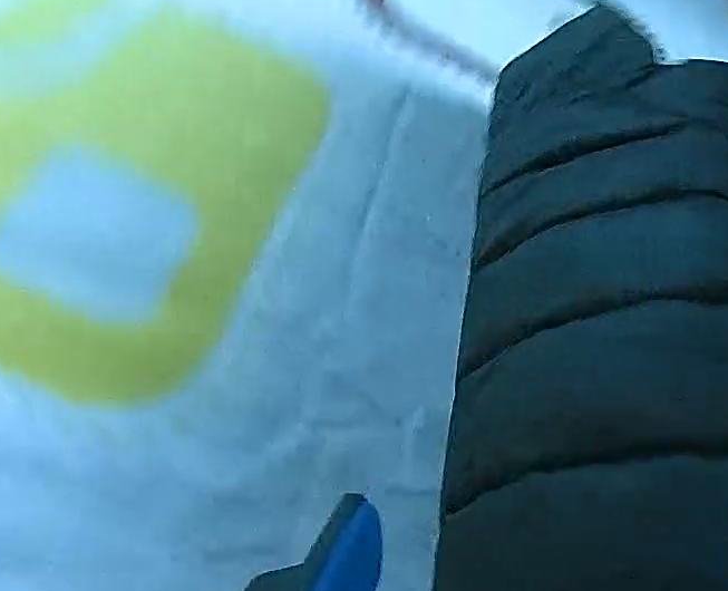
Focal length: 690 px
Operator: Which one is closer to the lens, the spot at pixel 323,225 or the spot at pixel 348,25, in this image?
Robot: The spot at pixel 323,225
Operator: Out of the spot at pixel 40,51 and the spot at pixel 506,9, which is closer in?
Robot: The spot at pixel 40,51
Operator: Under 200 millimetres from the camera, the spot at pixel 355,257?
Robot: No
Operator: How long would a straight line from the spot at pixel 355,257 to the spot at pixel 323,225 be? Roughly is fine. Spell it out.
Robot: Nineteen millimetres
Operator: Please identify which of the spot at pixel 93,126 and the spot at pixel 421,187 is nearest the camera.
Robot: The spot at pixel 93,126
